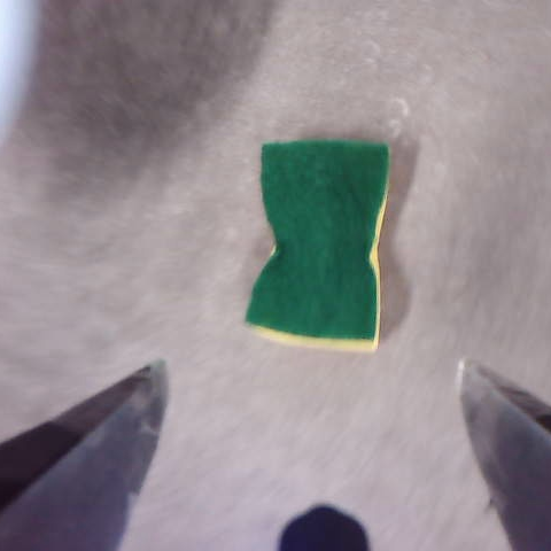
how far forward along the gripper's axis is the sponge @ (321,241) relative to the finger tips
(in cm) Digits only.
12.9

